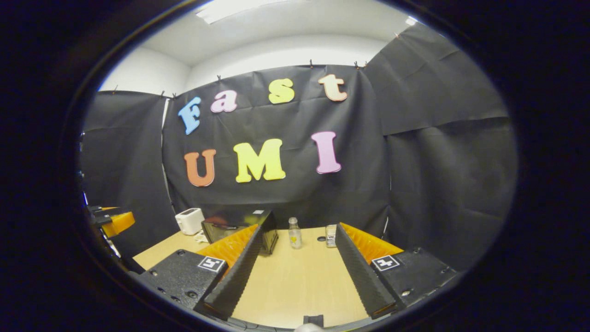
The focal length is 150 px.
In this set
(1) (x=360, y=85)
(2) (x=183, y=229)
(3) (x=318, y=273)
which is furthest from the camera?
(1) (x=360, y=85)

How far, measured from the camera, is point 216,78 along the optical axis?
98.5 cm

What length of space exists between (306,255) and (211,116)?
1242 millimetres

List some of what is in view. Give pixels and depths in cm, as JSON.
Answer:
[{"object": "oven", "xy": [235, 225], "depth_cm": 57.2}]

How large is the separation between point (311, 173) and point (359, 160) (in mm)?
347

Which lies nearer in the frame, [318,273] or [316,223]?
[318,273]

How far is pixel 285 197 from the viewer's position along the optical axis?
965 millimetres

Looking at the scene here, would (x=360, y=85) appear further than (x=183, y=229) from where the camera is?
Yes

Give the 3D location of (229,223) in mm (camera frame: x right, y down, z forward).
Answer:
(-310, 283, 596)

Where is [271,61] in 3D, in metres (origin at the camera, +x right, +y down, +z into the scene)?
(-0.225, -1.152, 1.008)

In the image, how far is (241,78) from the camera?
984 millimetres

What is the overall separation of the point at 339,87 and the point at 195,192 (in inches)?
59.18

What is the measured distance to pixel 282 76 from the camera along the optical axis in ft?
3.230

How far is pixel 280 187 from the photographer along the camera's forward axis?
3.184 feet

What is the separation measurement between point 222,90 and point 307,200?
4.045 ft

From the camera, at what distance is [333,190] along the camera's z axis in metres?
0.944

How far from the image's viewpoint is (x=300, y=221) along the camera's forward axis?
96.2cm

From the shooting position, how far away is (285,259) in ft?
1.777
